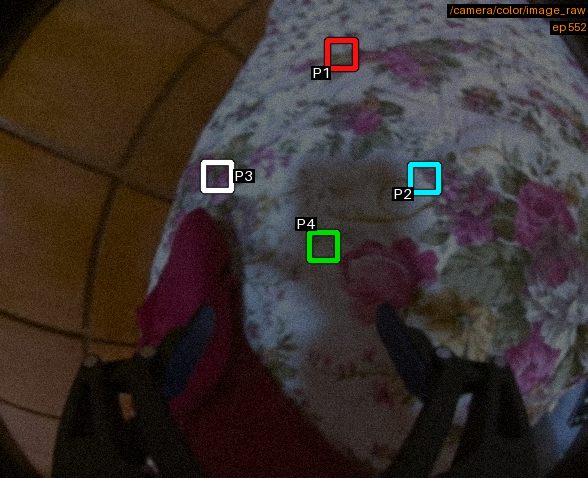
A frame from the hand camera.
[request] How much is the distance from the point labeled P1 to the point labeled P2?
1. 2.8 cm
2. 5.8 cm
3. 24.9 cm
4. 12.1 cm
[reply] 3. 24.9 cm
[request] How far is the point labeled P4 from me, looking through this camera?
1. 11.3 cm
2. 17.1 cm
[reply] 2. 17.1 cm
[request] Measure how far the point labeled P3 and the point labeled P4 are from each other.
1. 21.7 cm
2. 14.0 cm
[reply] 1. 21.7 cm
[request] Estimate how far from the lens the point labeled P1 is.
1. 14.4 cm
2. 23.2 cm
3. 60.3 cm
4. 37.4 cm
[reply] 2. 23.2 cm
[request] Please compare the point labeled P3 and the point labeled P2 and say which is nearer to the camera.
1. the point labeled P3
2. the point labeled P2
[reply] 2. the point labeled P2
